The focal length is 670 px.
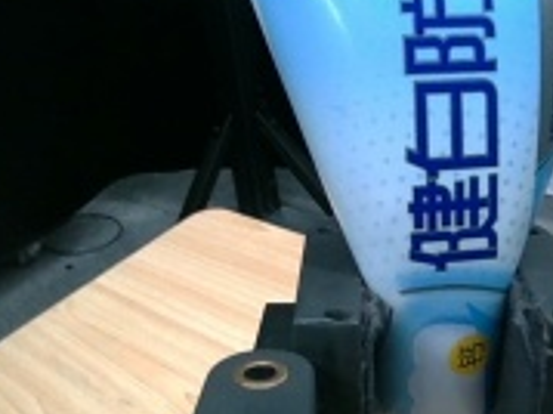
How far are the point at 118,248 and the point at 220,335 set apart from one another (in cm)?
126.7

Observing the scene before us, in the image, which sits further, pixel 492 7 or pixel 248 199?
pixel 248 199

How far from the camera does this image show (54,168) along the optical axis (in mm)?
1449

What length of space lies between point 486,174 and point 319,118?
0.020m

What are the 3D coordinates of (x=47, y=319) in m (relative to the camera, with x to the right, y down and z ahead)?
(-0.166, 0.084, 0.518)

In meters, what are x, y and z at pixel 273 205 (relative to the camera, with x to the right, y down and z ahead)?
(-0.002, -0.003, 1.729)

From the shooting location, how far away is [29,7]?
130.3cm

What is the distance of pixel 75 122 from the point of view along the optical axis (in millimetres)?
1453

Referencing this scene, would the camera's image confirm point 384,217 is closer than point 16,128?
Yes

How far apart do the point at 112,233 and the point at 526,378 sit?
174.0 cm

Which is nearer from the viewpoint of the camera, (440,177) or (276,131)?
(440,177)

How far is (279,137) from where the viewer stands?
1587 mm

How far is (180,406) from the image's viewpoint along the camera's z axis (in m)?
0.420

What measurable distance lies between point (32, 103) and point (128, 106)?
0.745 ft

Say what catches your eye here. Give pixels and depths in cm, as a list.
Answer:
- tube [437, 165]: 7.4 cm

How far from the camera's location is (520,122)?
73 mm

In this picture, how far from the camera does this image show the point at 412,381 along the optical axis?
0.083m

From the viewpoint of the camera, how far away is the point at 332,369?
0.248ft
